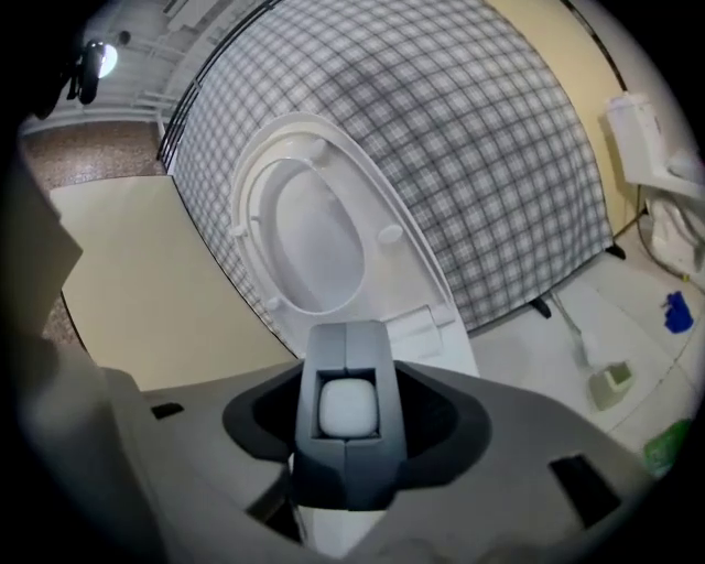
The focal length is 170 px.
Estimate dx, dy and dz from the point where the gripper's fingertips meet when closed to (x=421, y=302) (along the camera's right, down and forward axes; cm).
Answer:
(12.5, -1.2, 16.9)

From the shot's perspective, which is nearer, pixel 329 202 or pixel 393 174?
pixel 329 202

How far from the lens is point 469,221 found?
17.08 inches

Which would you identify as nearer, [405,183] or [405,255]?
[405,255]

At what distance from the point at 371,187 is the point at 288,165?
0.218 meters

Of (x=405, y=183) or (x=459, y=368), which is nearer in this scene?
(x=459, y=368)

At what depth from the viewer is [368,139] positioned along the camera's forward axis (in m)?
0.395

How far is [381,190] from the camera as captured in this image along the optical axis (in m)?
0.231

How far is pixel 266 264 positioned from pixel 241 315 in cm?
81.7

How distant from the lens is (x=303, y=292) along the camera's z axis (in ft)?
1.289

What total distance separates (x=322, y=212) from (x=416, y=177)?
30.0 centimetres

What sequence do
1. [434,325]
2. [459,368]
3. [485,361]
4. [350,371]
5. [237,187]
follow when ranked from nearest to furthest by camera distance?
[350,371], [459,368], [434,325], [237,187], [485,361]

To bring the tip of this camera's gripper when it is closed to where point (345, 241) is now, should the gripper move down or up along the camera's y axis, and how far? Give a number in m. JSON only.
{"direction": "up", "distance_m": 0.128}

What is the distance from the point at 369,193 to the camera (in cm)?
24.0

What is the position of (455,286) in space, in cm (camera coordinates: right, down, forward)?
(36.0, 2.9, 53.3)

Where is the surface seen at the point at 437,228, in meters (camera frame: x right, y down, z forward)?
(0.257, -0.153, 0.463)

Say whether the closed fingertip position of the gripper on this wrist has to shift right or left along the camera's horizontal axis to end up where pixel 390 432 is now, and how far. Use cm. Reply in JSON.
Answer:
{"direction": "right", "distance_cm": 2.2}

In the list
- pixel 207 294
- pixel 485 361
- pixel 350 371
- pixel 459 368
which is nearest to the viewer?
pixel 350 371

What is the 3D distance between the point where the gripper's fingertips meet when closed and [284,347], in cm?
116.7

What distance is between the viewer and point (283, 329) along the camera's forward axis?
0.388 meters

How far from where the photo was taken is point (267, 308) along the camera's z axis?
0.371m

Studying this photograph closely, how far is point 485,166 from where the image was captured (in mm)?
356

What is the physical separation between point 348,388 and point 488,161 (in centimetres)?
62.7

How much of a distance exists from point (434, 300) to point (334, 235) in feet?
0.753

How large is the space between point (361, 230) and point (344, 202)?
53mm

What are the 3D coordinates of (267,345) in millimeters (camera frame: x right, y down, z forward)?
(-568, 439, 982)

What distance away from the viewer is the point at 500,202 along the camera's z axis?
15.17 inches
